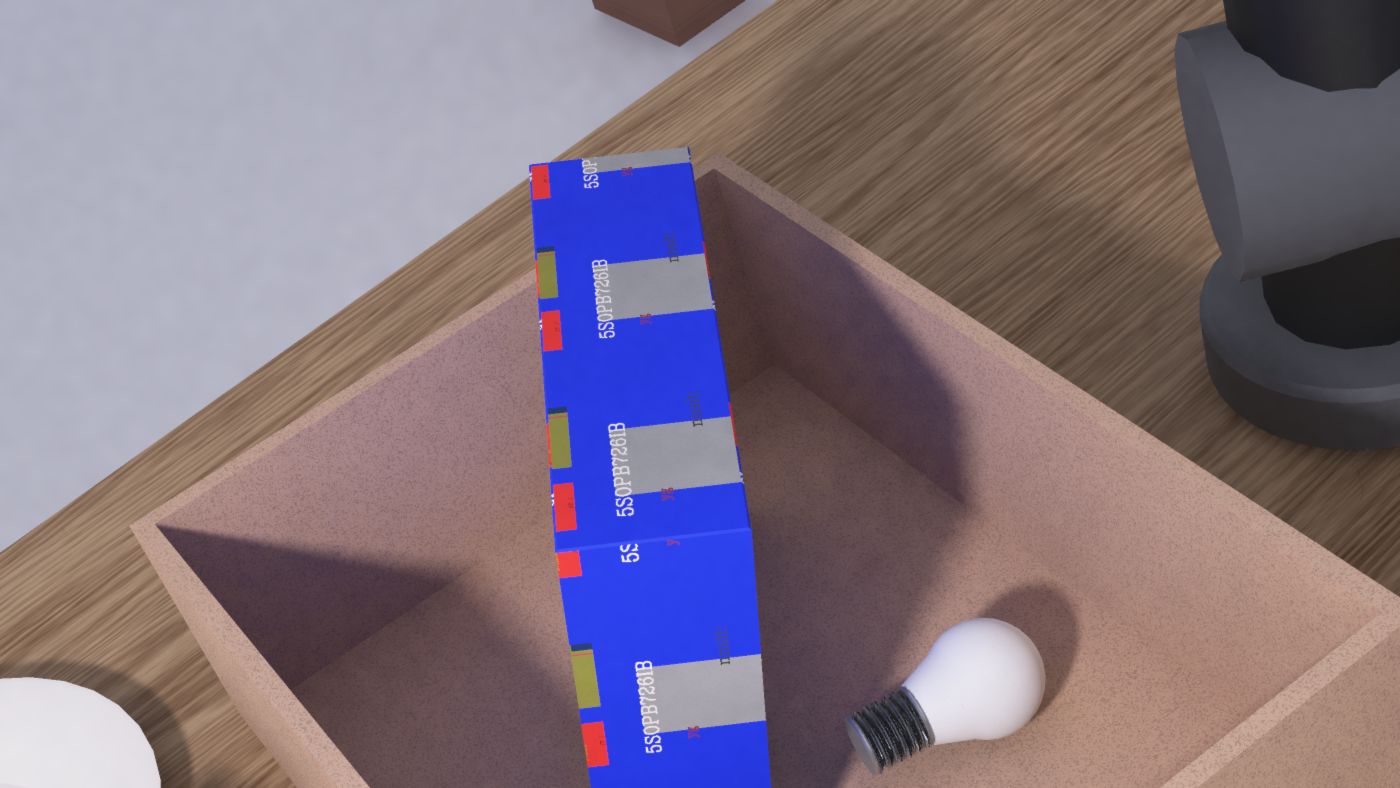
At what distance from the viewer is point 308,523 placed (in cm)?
98.3

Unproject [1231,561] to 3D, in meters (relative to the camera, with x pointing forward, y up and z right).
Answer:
(0.820, -0.059, 0.186)

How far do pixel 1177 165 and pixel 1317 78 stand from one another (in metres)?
0.252

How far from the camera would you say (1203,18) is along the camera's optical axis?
121.9 cm

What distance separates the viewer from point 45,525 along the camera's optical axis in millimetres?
1150

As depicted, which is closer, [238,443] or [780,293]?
[780,293]

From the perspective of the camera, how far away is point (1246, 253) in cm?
91.0

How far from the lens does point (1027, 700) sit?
0.878 metres

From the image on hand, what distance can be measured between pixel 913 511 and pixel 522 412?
17.6cm

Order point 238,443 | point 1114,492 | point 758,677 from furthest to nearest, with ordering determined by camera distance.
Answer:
point 238,443, point 1114,492, point 758,677

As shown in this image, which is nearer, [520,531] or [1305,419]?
[1305,419]

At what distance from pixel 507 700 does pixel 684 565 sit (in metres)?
0.255

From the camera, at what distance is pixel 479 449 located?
1.018 meters

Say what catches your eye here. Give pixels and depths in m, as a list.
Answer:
- box (646, 478): 0.763 m

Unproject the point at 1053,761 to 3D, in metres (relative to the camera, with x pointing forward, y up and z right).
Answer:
(0.888, -0.140, 0.134)

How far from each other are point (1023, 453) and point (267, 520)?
312mm

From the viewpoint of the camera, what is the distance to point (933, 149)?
1.195 m

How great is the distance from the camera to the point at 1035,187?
1.151 meters
